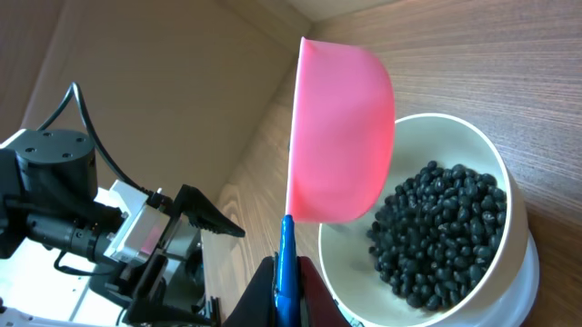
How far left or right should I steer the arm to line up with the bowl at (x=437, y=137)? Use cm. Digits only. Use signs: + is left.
-12.4
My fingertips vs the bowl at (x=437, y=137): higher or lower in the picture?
lower
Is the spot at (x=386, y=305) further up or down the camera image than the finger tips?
down
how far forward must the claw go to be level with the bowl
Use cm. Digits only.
16.2
